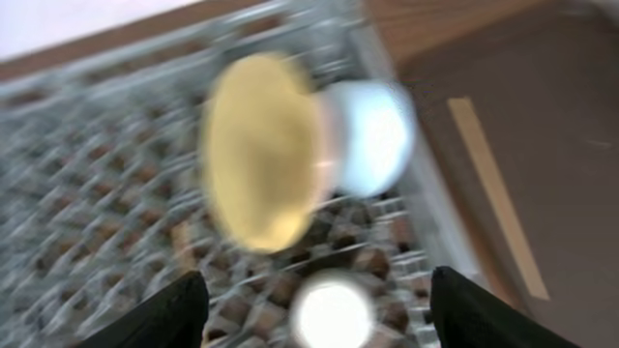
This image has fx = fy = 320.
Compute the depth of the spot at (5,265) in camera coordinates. About 35.6 cm from the camera.
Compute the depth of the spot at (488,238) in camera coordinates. About 34.7 cm from the camera.
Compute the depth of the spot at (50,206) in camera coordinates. About 37.5 cm from the camera.
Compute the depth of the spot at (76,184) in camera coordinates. About 38.1 cm from the camera.
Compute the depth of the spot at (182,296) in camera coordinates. About 7.8 cm from the camera.
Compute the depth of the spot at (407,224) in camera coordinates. About 33.7 cm from the camera.
